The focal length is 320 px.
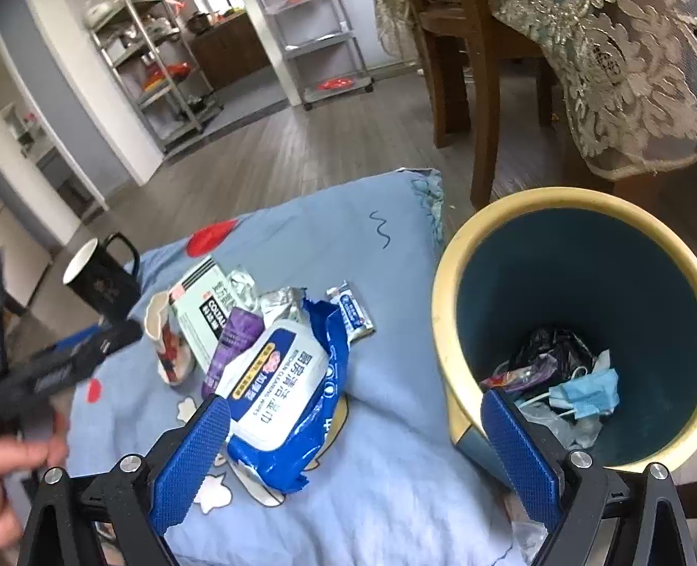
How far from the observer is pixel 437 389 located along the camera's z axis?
203 millimetres

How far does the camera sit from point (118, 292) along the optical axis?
14.86 inches

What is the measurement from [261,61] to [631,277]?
3630 millimetres

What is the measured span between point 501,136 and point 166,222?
1259 mm

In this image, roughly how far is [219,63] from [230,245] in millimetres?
3464

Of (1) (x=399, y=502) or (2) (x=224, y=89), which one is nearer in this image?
(1) (x=399, y=502)

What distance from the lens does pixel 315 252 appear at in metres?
0.337

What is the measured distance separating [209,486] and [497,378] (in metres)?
0.366

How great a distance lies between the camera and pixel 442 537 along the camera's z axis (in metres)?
0.143

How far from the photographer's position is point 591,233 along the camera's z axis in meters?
0.247

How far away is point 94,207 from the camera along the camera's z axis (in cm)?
213.7

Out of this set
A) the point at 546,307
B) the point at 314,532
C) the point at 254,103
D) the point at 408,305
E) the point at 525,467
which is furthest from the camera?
the point at 254,103

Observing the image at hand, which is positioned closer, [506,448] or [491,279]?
[506,448]

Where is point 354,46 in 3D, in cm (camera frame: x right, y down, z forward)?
(2.1, -116.3, 125.5)

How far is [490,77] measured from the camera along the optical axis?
403mm

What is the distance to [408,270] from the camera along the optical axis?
281 mm

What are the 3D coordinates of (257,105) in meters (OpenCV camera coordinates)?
(-0.607, -1.190, 1.843)
